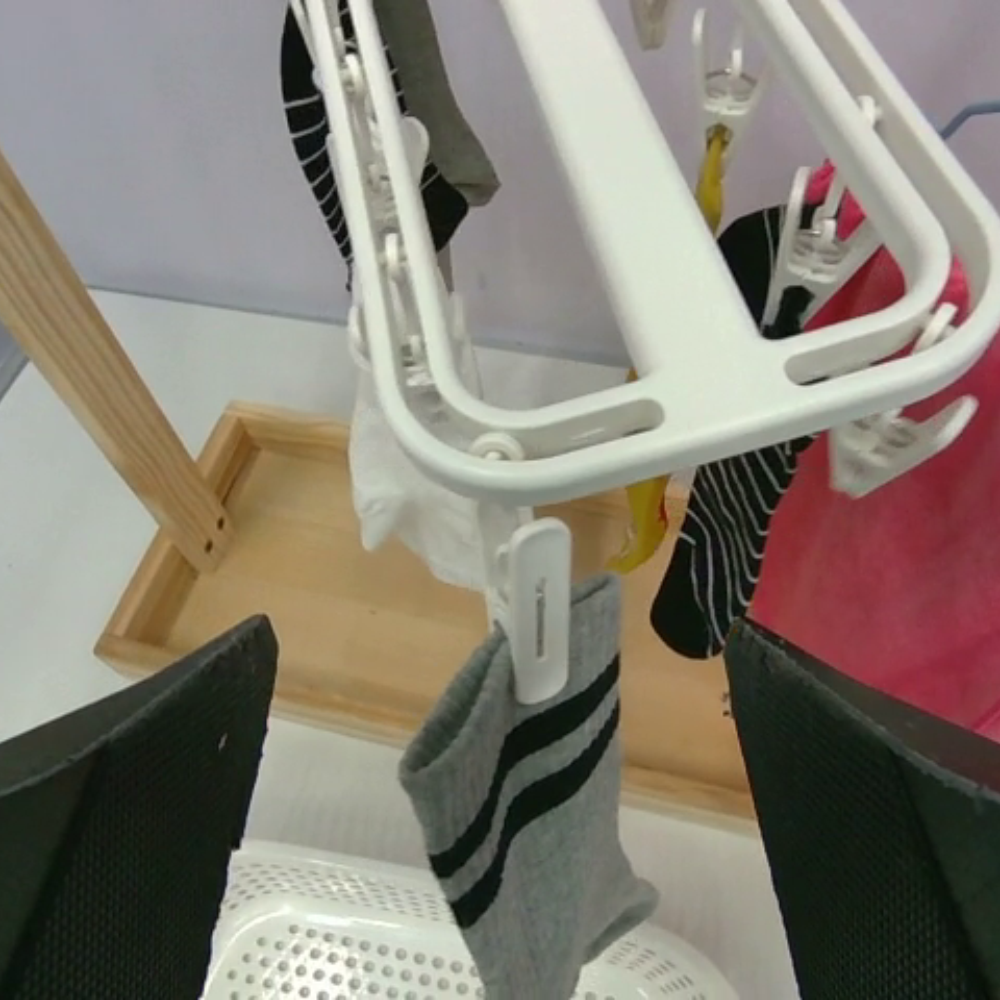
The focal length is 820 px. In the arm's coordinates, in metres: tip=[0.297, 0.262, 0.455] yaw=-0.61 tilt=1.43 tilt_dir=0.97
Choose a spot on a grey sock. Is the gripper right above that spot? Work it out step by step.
Grey sock: at (511, 782)
Going straight down, the gripper lands at: (499, 675)
Offset right in the image ~ 0.001 m
Offset up in the image ~ -0.015 m
Image right, in the arm's axes = (cos(yaw), sin(yaw)) = (cos(-0.61), sin(-0.61)) = (0.820, -0.573)
Image up, in the arm's axes = (-sin(yaw), cos(yaw)) = (0.573, 0.820)
Move = offset right * image right + offset up * image up = 0.001 * (0.820, -0.573) + (-0.015) * (0.573, 0.820) = (-0.008, -0.013) m
Target = tip + move = (0.297, 0.262) + (-0.008, -0.013) = (0.289, 0.249) m
Distance to move = sqrt((-0.008)**2 + (-0.013)**2) = 0.015 m
Lined up (within 0.02 m)? 0.015 < 0.02, so yes
